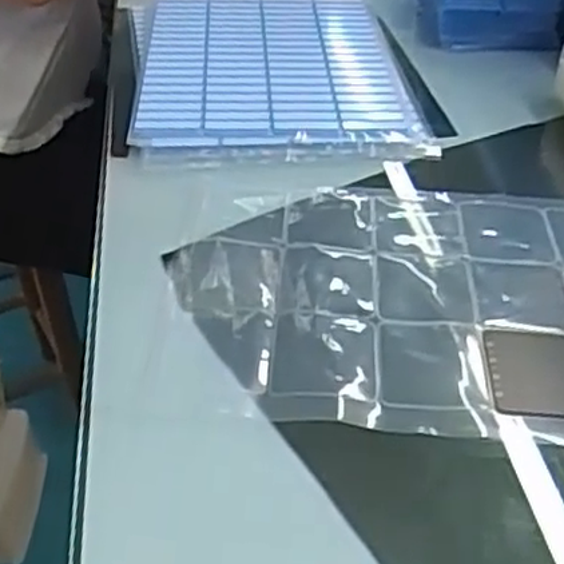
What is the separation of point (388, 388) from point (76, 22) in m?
0.678

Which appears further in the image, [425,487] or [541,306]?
[541,306]

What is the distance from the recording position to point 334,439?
1.294 ft

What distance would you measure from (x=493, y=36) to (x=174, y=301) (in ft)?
1.327

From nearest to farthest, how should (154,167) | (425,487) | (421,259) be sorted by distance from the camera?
(425,487) → (421,259) → (154,167)

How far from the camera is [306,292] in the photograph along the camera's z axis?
0.470 metres

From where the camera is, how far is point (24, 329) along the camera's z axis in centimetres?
143.1

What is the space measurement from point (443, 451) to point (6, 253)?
68.1 centimetres

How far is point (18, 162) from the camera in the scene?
93.0cm

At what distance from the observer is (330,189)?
0.550 meters

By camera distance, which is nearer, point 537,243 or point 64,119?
point 537,243

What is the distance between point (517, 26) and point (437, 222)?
28.1 centimetres

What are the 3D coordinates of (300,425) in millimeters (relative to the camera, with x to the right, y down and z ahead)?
(8, 64, 397)

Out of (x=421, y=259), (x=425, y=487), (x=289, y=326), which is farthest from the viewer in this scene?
(x=421, y=259)

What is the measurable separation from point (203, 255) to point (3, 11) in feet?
1.747

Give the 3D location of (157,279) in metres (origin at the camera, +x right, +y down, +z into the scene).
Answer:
(-0.068, -0.001, 0.475)

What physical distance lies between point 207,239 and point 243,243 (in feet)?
0.070

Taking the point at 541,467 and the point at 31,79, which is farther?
the point at 31,79

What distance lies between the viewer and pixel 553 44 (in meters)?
0.703

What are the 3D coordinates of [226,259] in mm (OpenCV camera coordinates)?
(-31, -13, 489)

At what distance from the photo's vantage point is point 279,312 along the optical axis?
459 mm

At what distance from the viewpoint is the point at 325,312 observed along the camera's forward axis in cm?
45.9

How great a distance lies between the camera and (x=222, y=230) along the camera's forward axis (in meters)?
0.511
